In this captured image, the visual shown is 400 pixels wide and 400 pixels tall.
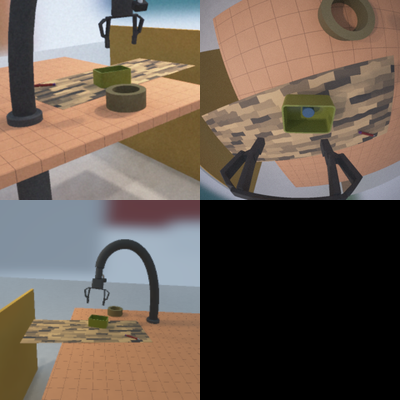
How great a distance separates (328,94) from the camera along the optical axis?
27.3cm

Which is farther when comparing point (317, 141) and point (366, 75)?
point (317, 141)

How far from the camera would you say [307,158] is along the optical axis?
15.82 inches

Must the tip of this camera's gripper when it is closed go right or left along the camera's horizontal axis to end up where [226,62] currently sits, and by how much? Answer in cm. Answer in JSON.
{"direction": "left", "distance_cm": 18.1}

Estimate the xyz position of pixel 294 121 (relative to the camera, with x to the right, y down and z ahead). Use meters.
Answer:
(-0.014, 0.059, 0.300)

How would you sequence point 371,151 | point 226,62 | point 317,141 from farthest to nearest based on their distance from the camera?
point 371,151
point 317,141
point 226,62

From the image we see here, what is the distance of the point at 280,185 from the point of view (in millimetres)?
1970

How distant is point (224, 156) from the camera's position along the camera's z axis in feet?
1.533

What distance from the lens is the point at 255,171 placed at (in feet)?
2.328

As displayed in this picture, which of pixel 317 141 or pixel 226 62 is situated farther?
pixel 317 141

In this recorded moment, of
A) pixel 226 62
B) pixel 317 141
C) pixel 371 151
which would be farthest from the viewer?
pixel 371 151

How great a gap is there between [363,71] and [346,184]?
7.607 ft

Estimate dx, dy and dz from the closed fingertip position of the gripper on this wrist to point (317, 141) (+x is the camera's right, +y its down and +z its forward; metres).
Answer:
(0.072, 0.069, 0.183)

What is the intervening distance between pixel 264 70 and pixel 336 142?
32.3cm

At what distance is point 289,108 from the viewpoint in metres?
0.290

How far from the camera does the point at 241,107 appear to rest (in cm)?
29.7

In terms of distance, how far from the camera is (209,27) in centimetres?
62.7

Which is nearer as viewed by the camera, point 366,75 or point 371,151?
point 366,75

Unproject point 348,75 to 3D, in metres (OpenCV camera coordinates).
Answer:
(0.118, -0.059, 0.248)

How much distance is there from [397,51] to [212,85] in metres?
0.827

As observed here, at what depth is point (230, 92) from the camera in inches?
25.63

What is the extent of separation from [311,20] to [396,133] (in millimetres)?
544

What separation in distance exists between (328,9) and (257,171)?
1016 millimetres

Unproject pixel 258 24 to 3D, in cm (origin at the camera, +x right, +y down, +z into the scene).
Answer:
(-9.0, -16.9, 19.6)

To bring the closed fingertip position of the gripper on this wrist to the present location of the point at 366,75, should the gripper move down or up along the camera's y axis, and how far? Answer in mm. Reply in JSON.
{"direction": "up", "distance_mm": 130}

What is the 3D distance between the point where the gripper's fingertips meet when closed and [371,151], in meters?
0.442

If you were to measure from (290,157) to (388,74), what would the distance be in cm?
44.6
